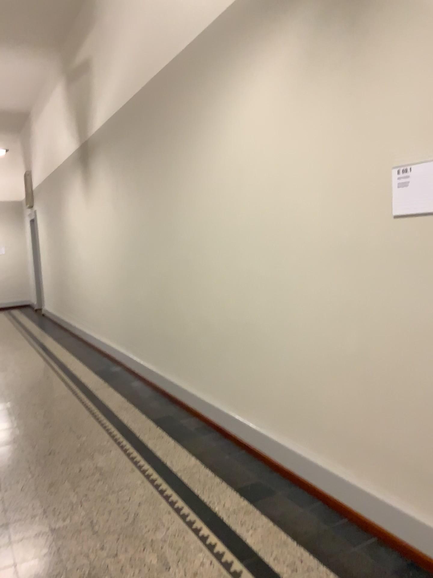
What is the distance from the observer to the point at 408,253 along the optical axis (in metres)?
2.04

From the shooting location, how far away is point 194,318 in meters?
3.96

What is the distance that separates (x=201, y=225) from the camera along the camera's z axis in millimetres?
3729

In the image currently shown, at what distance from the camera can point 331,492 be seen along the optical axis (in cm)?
256

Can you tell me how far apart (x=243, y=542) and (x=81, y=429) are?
2.09m

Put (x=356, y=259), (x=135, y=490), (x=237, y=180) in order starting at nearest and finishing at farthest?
(x=356, y=259) → (x=135, y=490) → (x=237, y=180)

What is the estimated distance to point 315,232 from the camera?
2570 mm

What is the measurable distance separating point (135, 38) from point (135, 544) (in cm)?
436

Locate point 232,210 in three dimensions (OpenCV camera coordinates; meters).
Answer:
(0.12, -0.50, 3.31)

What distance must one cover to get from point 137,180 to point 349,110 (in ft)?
9.93

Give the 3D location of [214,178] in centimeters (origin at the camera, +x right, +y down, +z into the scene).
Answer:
(-1, -76, 350)

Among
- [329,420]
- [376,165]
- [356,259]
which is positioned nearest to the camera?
[376,165]

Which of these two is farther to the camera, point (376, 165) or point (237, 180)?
point (237, 180)

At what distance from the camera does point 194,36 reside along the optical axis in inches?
143

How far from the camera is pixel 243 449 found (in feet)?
11.1

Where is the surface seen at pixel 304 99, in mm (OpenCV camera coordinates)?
(476, -980, 2561)

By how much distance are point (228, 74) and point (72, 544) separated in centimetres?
296

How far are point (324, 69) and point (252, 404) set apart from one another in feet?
6.95

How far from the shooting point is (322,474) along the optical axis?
262 centimetres

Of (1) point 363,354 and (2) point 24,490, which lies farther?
(2) point 24,490

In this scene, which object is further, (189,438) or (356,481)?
(189,438)

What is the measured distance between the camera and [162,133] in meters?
4.30

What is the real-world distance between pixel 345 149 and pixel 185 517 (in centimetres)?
211
